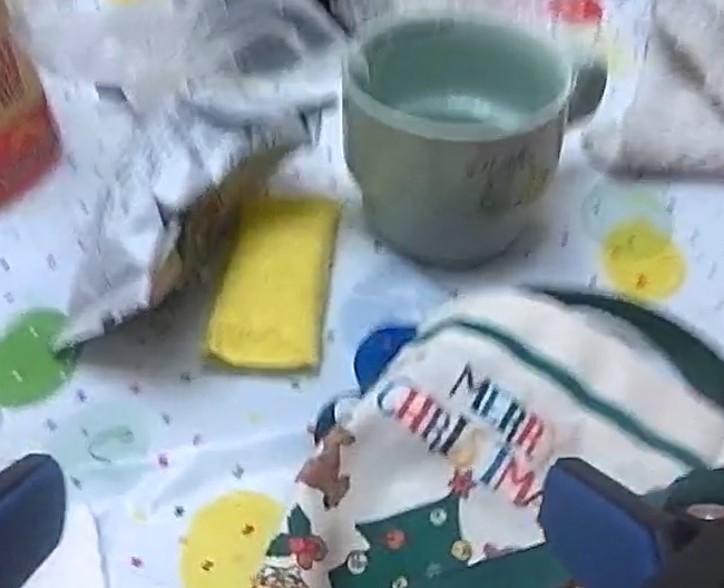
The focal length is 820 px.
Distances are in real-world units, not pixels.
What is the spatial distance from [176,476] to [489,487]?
0.339ft

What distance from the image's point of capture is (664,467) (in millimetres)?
245

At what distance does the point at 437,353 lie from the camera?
9.96 inches

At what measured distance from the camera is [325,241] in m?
0.33

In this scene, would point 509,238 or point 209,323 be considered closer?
point 209,323

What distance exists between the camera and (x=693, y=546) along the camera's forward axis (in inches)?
3.39

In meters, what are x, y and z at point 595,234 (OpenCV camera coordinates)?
(0.102, -0.026, 0.352)

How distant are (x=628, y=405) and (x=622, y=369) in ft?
0.04

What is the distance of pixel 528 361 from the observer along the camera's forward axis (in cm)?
25.7

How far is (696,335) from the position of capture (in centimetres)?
28.4

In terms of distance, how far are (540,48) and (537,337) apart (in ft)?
0.42

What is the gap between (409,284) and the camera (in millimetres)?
329

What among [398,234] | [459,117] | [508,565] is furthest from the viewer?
[459,117]

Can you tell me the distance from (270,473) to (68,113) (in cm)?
24.6

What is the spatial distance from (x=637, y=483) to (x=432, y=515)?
65mm

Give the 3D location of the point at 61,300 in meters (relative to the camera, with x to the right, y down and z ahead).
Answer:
(-0.122, 0.003, 0.323)

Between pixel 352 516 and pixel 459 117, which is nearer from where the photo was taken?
pixel 352 516

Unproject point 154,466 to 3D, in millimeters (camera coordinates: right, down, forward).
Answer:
(-69, 58, 268)

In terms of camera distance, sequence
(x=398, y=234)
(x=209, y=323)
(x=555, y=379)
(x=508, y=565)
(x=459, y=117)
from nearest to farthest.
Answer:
(x=508, y=565), (x=555, y=379), (x=209, y=323), (x=398, y=234), (x=459, y=117)

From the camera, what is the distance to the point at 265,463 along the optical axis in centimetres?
27.4

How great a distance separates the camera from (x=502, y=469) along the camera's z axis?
0.24 meters

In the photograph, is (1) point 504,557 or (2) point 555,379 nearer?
(1) point 504,557

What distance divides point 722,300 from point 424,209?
134 mm
